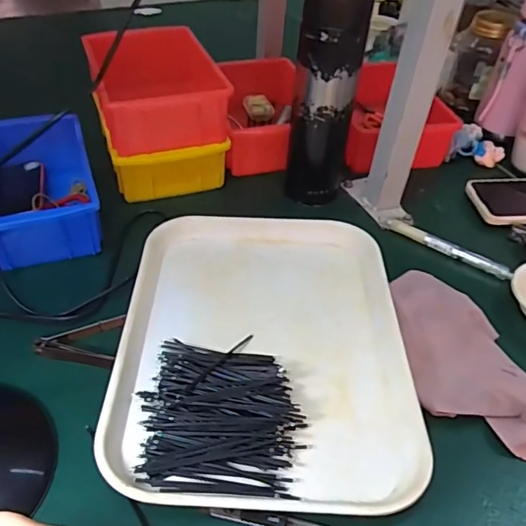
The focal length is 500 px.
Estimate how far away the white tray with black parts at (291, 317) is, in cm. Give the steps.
Opposite edges: (92, 441), (430, 441)
Real span ≈ 28.4 cm
Span in the image = 430 − 92 = 338 px
Depth = focal length × real span ÷ span in the image = 500 × 28.4 ÷ 338 = 42.0 cm
